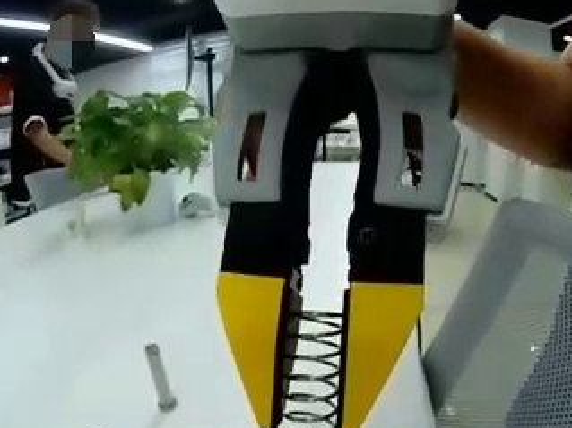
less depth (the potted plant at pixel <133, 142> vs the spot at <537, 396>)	The spot at <537, 396>
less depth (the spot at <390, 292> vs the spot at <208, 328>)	The spot at <390, 292>
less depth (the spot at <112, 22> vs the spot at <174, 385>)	The spot at <174, 385>
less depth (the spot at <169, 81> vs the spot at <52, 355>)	The spot at <52, 355>
